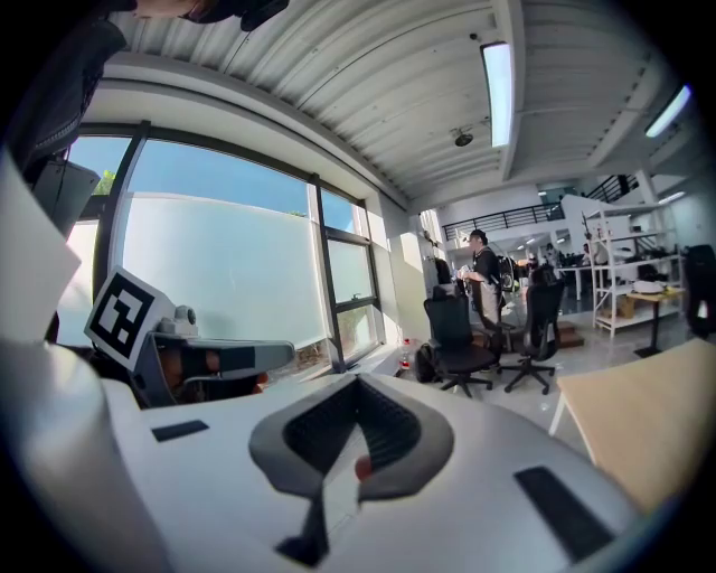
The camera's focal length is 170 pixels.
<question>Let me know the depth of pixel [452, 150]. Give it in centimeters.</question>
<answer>Its depth is about 163.9 cm.</answer>
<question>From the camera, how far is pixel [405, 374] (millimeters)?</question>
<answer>Around 1986 mm.</answer>
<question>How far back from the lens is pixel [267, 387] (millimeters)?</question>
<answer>I'd estimate 1131 mm.</answer>
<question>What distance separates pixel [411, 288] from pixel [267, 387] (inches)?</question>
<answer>72.0 in</answer>
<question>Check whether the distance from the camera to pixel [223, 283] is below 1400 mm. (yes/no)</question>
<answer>yes</answer>
